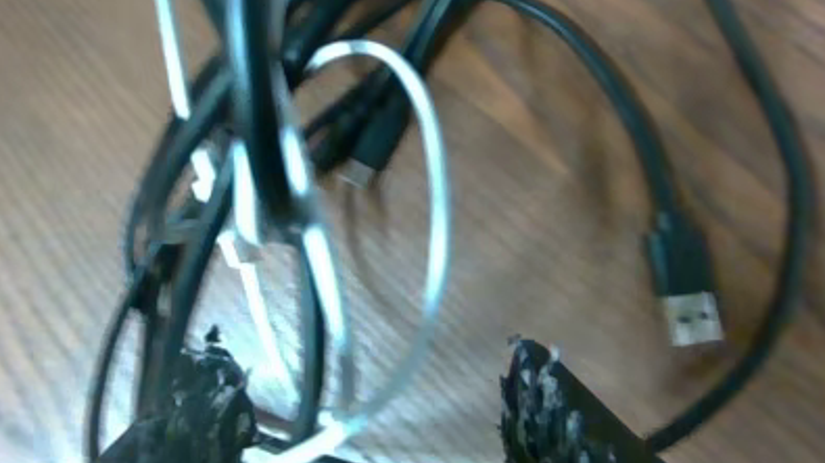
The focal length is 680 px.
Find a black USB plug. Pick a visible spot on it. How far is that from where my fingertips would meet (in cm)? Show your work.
Where the fingertips would meet: pixel (359, 410), depth ~ 9.5 cm
Black USB plug: pixel (675, 240), depth ~ 18.2 cm
Forward = object depth - fingertip depth = 18.2 - 9.5 = 8.7 cm
Right of the fingertips ~ 8.5 cm
Down from the fingertips ~ -1.3 cm
Distance = sqrt(forward**2 + right**2 + down**2) = sqrt(8.7**2 + 8.5**2 + (-1.3)**2) = 12.2 cm
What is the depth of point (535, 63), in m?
0.209
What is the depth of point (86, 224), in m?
0.243
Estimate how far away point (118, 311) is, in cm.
22.7
